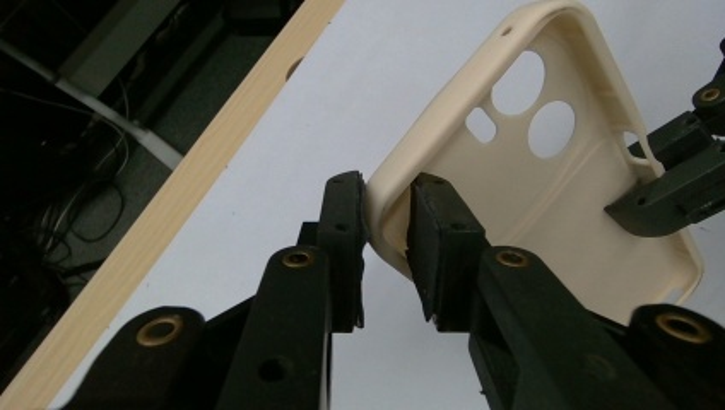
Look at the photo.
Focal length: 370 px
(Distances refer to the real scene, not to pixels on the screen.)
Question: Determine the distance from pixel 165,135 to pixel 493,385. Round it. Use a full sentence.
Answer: The estimated distance from pixel 493,385 to pixel 165,135 is 173cm.

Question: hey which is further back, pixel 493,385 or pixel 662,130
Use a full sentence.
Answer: Comparing pixel 662,130 and pixel 493,385, the more distant object is pixel 662,130.

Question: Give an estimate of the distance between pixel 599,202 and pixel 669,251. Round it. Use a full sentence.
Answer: The distance from pixel 599,202 to pixel 669,251 is 6cm.

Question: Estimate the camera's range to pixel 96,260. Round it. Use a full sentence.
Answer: The camera sees pixel 96,260 at a depth of 139cm.

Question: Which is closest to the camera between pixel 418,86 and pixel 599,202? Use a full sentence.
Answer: In the comparison between pixel 418,86 and pixel 599,202, the closer to the camera is pixel 599,202.

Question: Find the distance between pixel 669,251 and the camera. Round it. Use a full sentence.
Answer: In this image, the depth of pixel 669,251 is roughly 16cm.

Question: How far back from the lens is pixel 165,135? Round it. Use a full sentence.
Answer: The camera sees pixel 165,135 at a depth of 154cm.

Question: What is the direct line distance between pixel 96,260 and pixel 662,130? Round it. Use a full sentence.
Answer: Measured in 3D, the distance from pixel 96,260 to pixel 662,130 is 169cm.

